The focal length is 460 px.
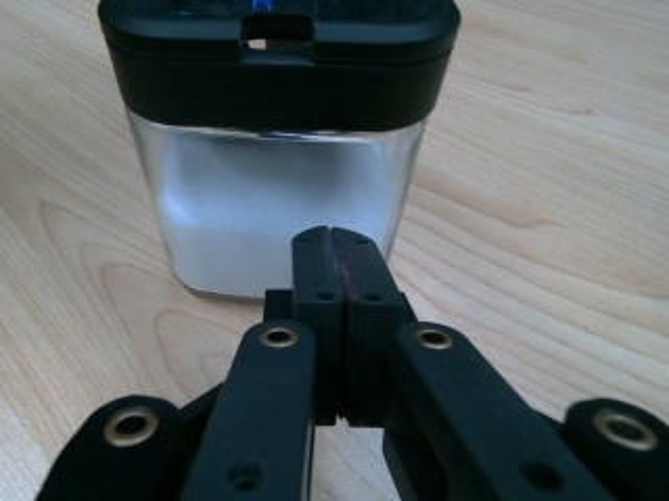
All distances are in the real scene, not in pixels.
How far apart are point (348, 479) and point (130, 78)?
0.104 meters

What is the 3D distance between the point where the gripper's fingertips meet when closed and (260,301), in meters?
0.041

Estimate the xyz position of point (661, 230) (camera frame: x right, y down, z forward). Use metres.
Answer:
(0.125, -0.008, 0.186)

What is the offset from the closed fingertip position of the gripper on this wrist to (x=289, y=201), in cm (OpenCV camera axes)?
(-1.0, -1.9, 0.5)

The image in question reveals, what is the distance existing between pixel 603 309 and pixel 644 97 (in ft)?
0.538

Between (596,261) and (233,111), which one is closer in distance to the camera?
(233,111)

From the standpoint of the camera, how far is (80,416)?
0.115m

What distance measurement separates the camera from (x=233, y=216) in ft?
0.388

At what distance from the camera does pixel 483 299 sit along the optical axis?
6.09 inches

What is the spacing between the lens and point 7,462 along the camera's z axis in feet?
0.346

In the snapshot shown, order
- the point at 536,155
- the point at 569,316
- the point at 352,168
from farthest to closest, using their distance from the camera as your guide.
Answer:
the point at 536,155 > the point at 569,316 > the point at 352,168

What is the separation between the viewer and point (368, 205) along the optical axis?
10.1 centimetres

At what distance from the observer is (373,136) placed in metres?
0.100

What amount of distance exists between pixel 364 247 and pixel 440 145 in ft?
0.429

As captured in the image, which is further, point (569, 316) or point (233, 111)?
point (569, 316)

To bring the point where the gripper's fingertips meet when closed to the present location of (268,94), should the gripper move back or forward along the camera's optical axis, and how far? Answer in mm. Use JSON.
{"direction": "back", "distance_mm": 24}

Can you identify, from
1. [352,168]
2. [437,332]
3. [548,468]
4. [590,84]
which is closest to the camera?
[548,468]

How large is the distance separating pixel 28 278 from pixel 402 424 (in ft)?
0.439

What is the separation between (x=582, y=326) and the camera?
15.1cm

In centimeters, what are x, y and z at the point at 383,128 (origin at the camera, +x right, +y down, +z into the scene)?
(1.0, -2.5, 9.6)

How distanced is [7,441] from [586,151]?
246mm

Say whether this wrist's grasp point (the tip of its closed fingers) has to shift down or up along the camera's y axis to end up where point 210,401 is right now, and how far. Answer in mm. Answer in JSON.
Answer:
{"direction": "down", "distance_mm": 17}

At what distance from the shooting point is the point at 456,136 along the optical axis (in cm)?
21.9

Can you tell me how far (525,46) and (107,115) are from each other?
0.818ft

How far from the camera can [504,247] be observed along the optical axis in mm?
172

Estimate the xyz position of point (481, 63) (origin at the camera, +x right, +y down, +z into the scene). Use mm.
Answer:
(85, -110, 274)

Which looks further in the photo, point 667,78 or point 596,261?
point 667,78
